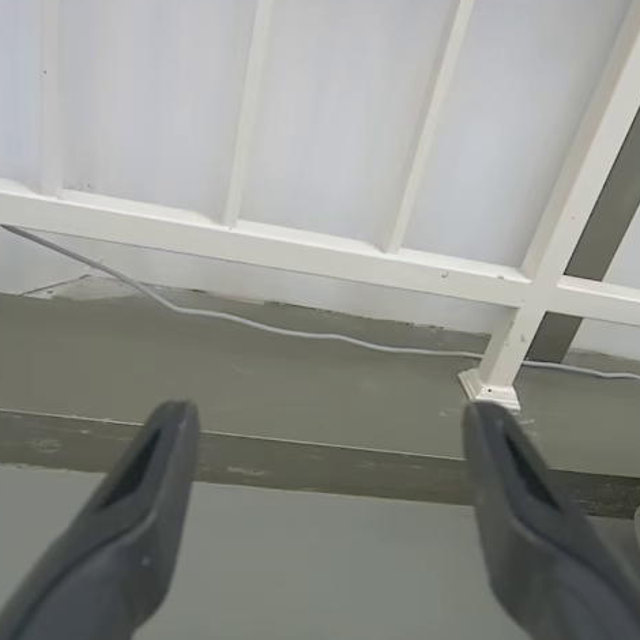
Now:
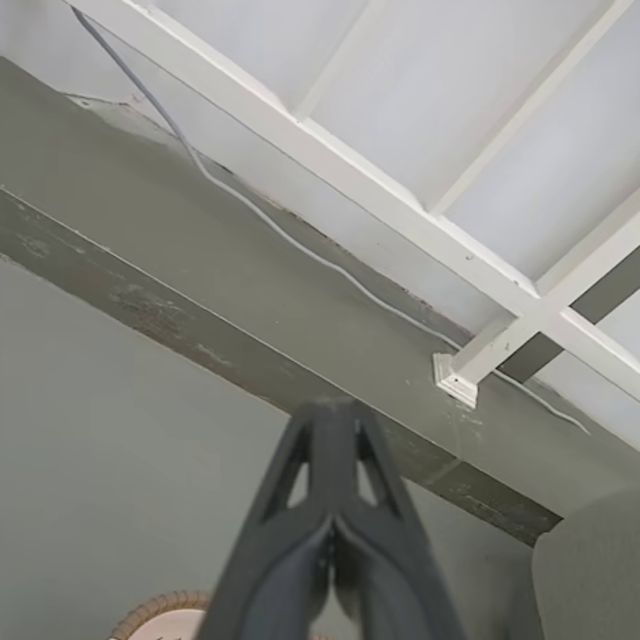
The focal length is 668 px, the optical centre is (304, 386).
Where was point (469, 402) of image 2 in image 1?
[512, 405]
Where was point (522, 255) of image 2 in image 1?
[498, 247]
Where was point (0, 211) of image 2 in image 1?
[1, 427]
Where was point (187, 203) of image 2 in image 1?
[168, 341]
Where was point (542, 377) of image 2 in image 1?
[580, 347]
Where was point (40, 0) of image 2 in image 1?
out of view
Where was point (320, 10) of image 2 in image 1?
[213, 118]
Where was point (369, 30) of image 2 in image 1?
[252, 123]
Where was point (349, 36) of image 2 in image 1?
[237, 136]
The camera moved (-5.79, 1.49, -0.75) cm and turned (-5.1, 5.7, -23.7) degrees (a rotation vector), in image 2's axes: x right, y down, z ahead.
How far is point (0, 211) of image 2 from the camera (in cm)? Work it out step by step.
In image 1: (1, 427)
Lens distortion: small
Corrected for the turn = (1, 427) rotated by (5.1, -5.7, 23.7) degrees = (-62, 223)
Parallax in x = -62 - 0 = -62 px
Pixels from centre = -62 - 304 = -366 px
Depth = (focal length * move right - pixels from centre * move ahead) / parallax = (668 * (-5.79) - (-366) * (-0.75)) / (-62) = (-3867.72 - 274.5) / (-62) = -4142.22 / (-62) = 66.8 cm
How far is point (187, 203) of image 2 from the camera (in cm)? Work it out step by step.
In image 1: (168, 341)
Lens distortion: small
Corrected for the turn = (168, 341) rotated by (5.1, -5.7, 23.7) degrees = (140, 214)
Parallax in x = 140 - 187 = -47 px
Pixels from centre = 140 - 304 = -164 px
Depth = (focal length * move right - pixels from centre * move ahead) / parallax = (668 * (-5.79) - (-164) * (-0.75)) / (-47) = (-3867.72 - 123) / (-47) = -3990.72 / (-47) = 84.9 cm
